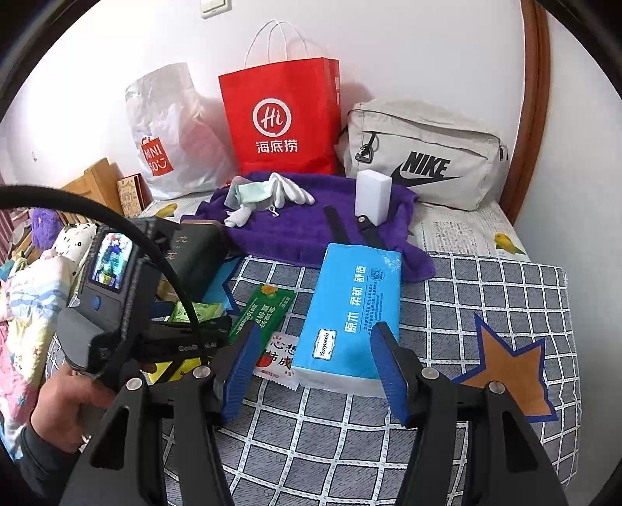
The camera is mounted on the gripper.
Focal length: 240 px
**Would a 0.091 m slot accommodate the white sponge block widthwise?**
yes

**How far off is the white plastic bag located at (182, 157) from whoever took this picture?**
roughly 0.421 m

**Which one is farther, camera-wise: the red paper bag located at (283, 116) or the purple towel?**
the red paper bag

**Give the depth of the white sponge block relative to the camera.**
roughly 0.344 m

